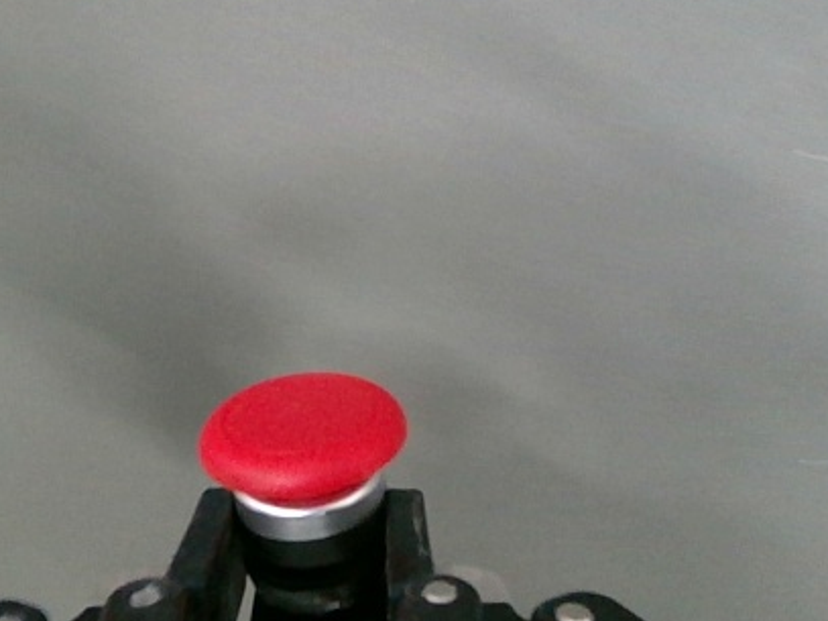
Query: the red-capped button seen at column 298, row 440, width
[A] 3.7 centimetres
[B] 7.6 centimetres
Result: A
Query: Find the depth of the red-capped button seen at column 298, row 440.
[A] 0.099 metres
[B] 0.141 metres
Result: B
